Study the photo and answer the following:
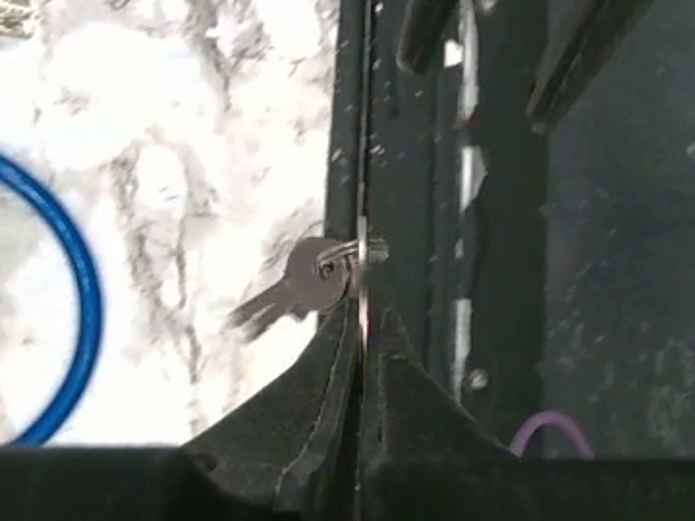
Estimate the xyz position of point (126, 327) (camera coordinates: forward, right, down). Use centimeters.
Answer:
(40.6, -11.5, 3.5)

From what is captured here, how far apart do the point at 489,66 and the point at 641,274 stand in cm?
17.9

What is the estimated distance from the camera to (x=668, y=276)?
520mm

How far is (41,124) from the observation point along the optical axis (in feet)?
1.304

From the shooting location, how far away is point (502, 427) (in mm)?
470

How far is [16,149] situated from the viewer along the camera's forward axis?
15.47 inches

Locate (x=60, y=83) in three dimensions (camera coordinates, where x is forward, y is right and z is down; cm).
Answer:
(40.1, -14.9, -9.2)

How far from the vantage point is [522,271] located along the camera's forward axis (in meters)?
0.482

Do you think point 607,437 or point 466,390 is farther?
point 607,437

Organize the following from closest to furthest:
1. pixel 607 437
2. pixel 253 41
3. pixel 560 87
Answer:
1. pixel 560 87
2. pixel 253 41
3. pixel 607 437

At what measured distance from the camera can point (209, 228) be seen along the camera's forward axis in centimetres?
42.2

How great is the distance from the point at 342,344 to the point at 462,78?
38.3cm

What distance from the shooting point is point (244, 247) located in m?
0.428

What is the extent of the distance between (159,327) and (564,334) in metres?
0.255

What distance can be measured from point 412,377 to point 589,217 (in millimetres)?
428

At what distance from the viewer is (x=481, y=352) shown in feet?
1.539

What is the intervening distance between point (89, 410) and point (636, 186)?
37.6cm

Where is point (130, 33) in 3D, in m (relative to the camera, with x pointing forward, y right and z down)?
(0.413, -0.117, -0.123)

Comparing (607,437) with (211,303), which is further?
(607,437)

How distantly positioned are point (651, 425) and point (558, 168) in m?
0.188

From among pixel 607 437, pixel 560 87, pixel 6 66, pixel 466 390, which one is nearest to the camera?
pixel 560 87

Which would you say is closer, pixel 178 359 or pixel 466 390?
pixel 178 359

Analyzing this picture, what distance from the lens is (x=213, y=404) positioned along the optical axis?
41.9cm
